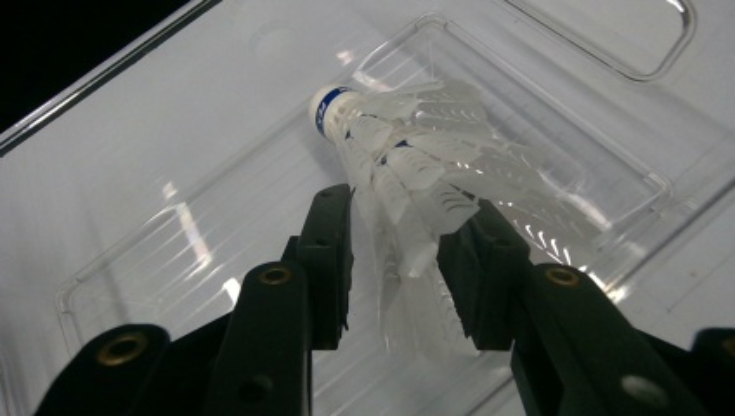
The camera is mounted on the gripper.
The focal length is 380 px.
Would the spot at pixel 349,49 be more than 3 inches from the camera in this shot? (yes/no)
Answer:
yes
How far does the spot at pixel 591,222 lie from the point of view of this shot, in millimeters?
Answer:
154 millimeters
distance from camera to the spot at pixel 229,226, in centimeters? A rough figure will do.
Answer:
19 centimeters
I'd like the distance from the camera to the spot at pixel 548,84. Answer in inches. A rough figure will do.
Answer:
7 inches
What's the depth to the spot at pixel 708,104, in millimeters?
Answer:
164 millimeters
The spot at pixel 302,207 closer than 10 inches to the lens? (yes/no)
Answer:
yes
